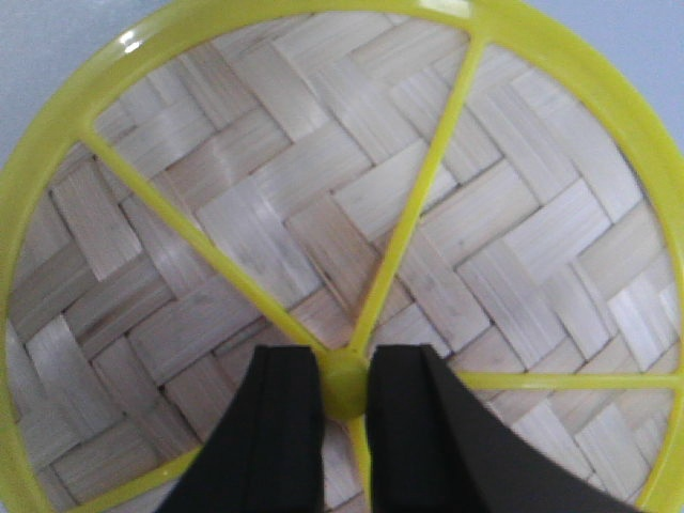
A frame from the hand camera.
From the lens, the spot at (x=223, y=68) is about 145 millimeters away.
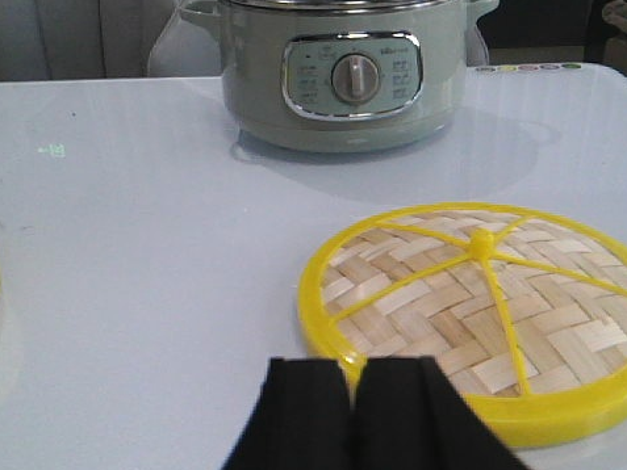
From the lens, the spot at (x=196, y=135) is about 683 millimeters away.
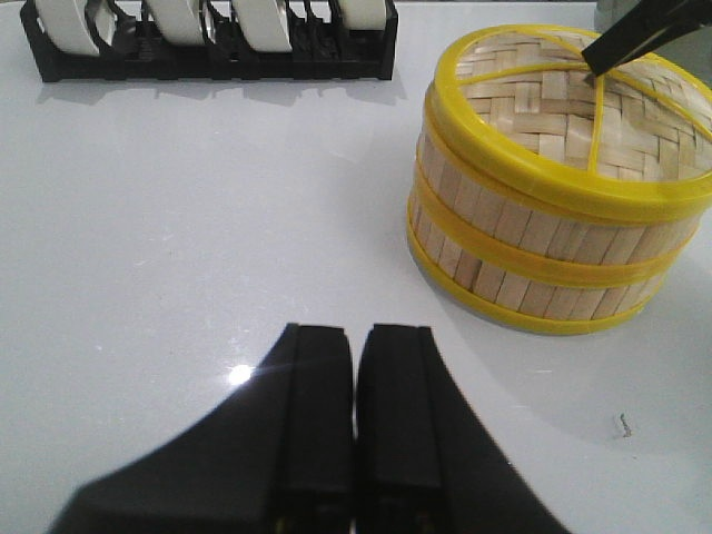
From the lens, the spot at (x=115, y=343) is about 381 millimeters away.
